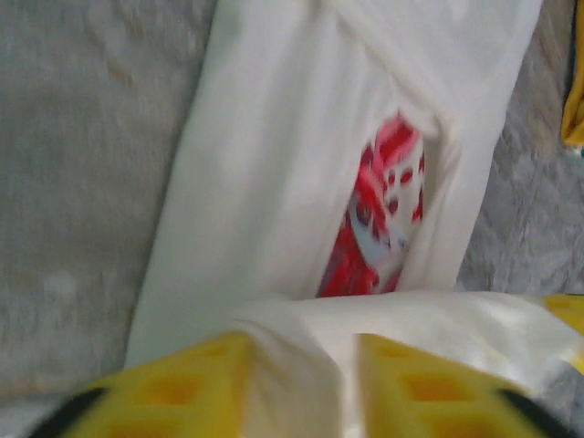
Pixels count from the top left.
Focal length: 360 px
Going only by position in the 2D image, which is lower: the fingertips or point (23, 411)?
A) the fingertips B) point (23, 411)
B

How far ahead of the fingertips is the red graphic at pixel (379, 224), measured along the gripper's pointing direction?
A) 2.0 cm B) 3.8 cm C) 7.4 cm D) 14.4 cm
D

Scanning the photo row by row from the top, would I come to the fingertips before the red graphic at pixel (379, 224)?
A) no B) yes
A

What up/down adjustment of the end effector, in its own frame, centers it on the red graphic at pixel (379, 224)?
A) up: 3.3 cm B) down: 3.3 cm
B

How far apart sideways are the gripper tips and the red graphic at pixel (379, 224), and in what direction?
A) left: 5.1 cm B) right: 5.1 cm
B

